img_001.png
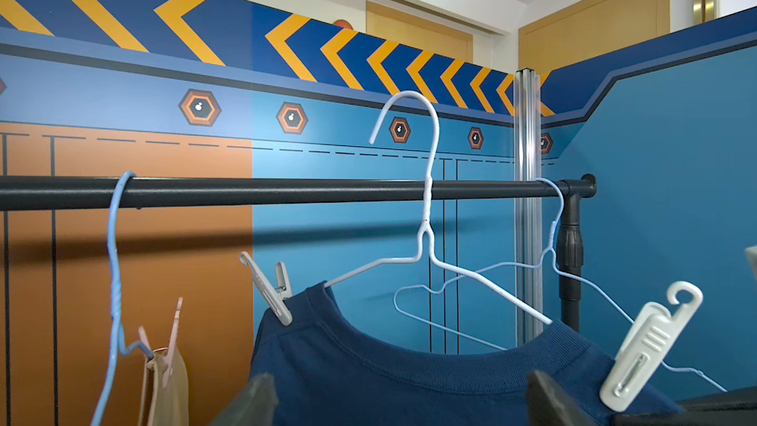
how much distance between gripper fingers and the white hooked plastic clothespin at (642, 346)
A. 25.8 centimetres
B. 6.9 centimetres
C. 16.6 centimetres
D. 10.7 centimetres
C. 16.6 centimetres
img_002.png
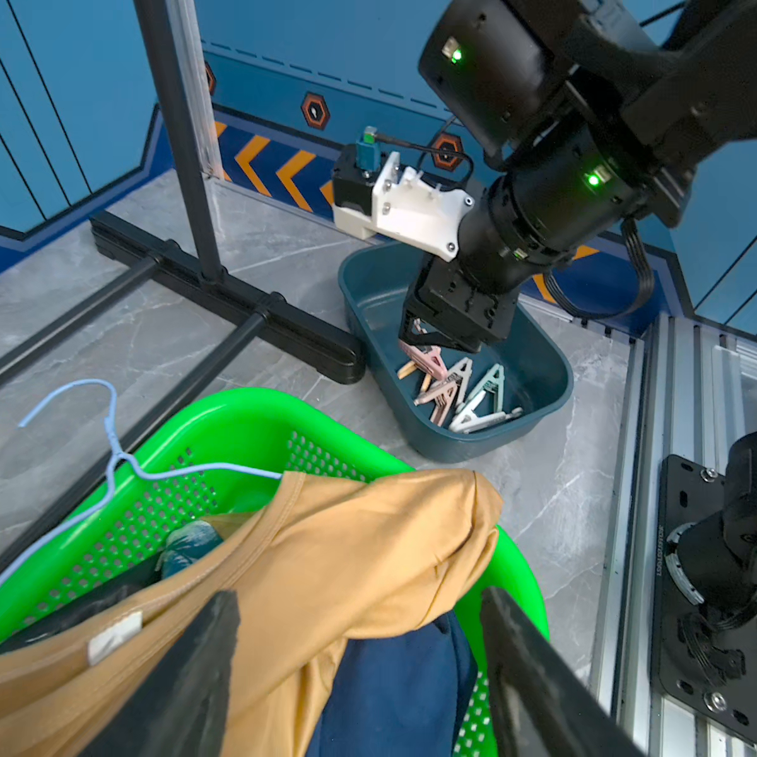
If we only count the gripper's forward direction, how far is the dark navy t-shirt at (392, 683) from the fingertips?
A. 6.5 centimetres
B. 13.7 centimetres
A. 6.5 centimetres
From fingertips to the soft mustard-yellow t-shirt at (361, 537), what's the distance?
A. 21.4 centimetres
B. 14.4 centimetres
B. 14.4 centimetres
